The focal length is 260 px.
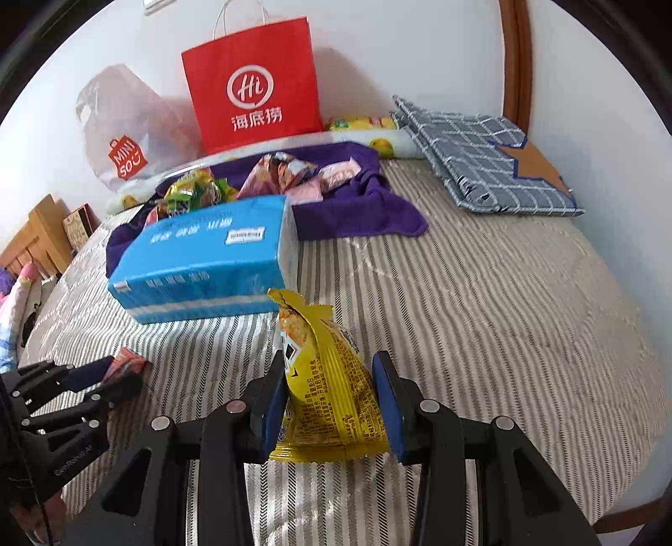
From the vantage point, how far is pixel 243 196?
25.0 centimetres

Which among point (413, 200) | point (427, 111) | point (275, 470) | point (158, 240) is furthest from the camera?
point (427, 111)

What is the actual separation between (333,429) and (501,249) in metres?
0.234

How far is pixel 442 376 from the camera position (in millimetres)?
145

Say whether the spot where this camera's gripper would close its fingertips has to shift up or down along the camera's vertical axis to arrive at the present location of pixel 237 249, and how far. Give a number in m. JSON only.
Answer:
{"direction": "up", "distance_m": 0.064}

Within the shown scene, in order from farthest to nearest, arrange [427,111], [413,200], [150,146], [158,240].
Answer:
[427,111]
[150,146]
[413,200]
[158,240]

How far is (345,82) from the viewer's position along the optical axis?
41.5 centimetres

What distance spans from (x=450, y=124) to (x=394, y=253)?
355 mm

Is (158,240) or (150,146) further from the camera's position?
(150,146)

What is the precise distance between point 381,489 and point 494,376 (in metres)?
0.099

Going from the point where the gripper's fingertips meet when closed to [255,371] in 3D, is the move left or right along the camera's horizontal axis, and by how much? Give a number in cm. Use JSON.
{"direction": "left", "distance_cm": 5.1}

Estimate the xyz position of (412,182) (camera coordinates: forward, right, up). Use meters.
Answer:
(0.329, 0.113, 0.155)

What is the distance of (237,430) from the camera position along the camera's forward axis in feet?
0.227

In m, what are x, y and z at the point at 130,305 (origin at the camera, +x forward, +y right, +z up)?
(0.170, -0.170, -0.011)

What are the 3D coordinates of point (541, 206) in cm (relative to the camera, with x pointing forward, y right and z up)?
(24.6, 28.0, 11.4)

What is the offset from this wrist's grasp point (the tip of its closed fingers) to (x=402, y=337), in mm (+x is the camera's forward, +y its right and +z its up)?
(38, 46, 6)

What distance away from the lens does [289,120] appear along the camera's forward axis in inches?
14.73

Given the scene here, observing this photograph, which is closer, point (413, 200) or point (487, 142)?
point (413, 200)

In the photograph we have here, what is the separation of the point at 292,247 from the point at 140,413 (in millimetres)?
179

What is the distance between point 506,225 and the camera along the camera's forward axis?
0.248 m

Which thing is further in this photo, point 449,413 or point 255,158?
point 255,158

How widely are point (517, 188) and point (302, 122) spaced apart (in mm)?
357

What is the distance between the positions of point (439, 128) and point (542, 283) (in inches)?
13.01

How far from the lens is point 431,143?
0.292 m

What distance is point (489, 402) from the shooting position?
0.418ft

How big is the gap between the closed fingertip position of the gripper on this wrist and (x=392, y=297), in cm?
8.3

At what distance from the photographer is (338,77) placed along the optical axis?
0.406 metres
